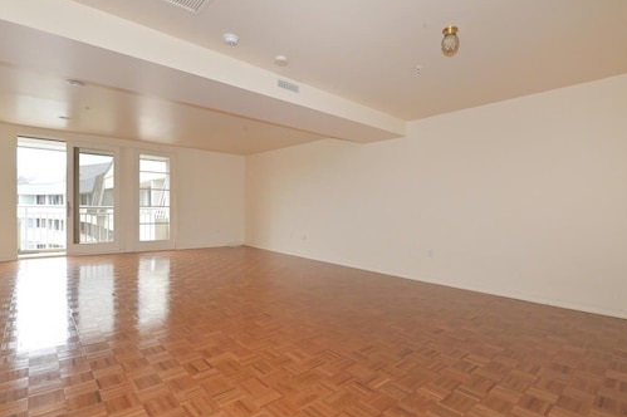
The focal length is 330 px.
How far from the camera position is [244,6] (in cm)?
236

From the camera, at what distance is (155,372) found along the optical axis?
2.16 metres

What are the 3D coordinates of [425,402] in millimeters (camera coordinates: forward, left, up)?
(1768, -637, -1097)

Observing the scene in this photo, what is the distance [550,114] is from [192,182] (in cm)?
748

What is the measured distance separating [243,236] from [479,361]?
25.0 feet

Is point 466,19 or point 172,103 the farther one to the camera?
point 172,103

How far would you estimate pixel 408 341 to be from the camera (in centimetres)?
260

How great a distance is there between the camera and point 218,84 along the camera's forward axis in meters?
3.17

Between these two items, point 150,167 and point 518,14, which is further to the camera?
point 150,167

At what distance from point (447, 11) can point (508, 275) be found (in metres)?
3.22

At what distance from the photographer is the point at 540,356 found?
7.58ft

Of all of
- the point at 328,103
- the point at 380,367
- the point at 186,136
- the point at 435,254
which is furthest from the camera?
the point at 186,136

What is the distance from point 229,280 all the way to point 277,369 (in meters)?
2.80

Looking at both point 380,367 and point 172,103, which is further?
point 172,103

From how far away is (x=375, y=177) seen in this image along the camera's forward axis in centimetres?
566

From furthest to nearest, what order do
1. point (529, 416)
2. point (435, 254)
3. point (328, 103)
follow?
point (435, 254)
point (328, 103)
point (529, 416)

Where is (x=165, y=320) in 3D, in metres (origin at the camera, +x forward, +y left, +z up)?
(3.12, 1.35, -1.04)

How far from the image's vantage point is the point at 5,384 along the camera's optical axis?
6.76 feet

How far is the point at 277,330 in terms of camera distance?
112 inches

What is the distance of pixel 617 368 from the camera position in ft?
6.90

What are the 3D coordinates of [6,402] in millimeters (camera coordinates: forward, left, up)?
(1881, 1632, -1046)

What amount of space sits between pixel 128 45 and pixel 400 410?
3150 mm

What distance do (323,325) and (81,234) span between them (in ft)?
21.3
